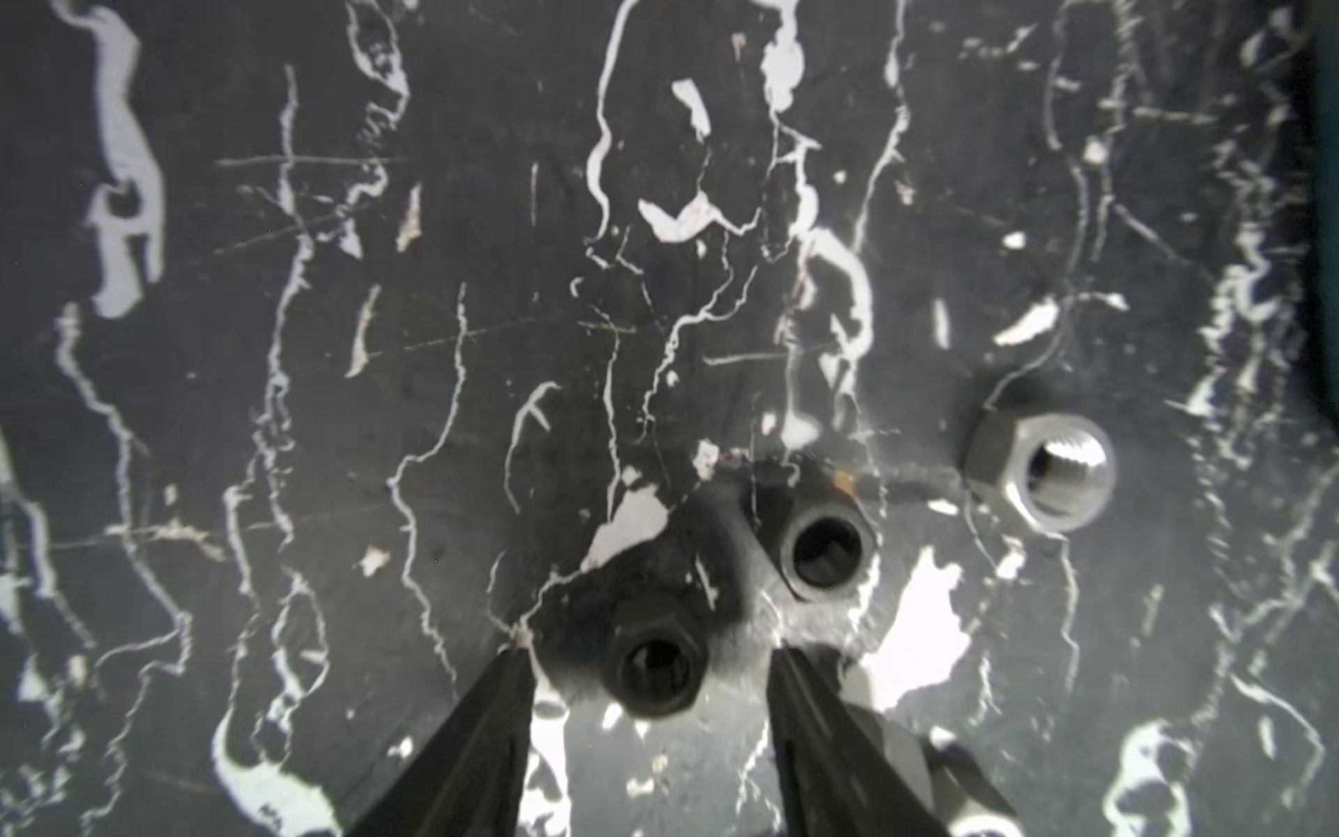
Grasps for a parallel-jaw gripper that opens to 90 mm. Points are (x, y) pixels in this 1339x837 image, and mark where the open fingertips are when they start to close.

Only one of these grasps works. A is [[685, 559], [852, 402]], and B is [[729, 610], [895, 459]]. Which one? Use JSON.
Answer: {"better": "B", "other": "slips"}

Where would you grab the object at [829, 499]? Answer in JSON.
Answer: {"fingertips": [[739, 606], [882, 455]]}

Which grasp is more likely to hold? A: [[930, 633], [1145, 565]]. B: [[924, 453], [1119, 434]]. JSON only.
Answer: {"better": "B", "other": "misses"}

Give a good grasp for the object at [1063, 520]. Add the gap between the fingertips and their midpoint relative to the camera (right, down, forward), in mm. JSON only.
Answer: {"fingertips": [[984, 568], [1059, 356]], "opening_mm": 47, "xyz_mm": [82, 12, 104]}

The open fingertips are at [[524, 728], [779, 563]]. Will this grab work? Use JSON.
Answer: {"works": false, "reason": "blocked"}

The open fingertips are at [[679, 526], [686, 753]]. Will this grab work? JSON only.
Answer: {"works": true}

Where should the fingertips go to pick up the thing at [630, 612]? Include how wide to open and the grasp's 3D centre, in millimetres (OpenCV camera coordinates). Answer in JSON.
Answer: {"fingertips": [[553, 661], [752, 632]], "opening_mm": 44, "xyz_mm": [0, 49, 104]}

